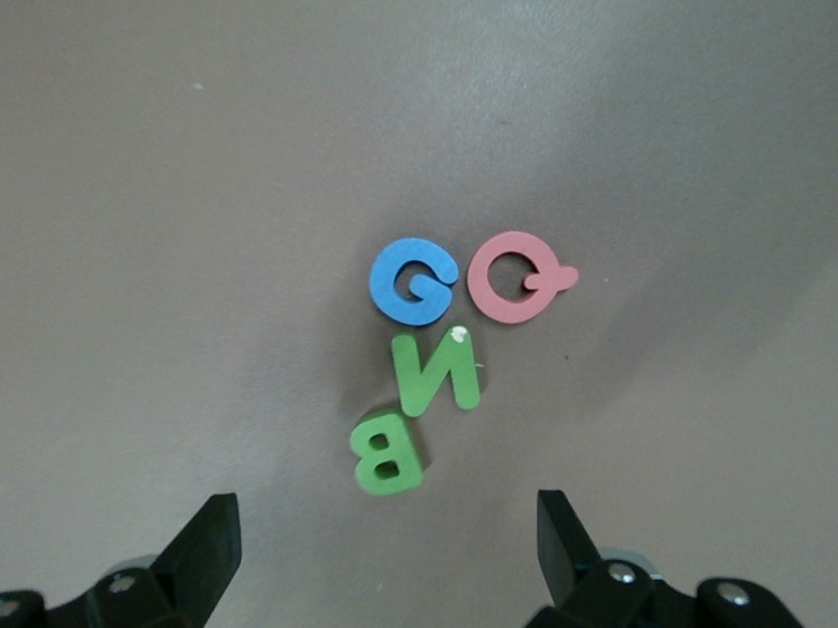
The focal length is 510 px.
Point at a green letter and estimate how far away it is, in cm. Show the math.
Pixel: (452, 356)
Edge pixels: (396, 376), (474, 365)
Size in pixels = √((474 - 396)² + (376 - 365)²) = 79 px
Physical size ≈ 2.9 cm
Distance from the camera = focal length × physical size / size in pixels = 510 × 2.9 / 79 = 18.7 cm
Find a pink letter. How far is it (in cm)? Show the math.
Pixel: (551, 278)
Edge pixels: (481, 311), (546, 246)
Size in pixels = √((546 - 481)² + (311 - 246)²) = 92 px
Physical size ≈ 3.2 cm
Distance from the camera = focal length × physical size / size in pixels = 510 × 3.2 / 92 = 17.7 cm
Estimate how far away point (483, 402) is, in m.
0.197
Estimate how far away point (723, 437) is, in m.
0.192
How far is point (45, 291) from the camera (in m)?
0.202
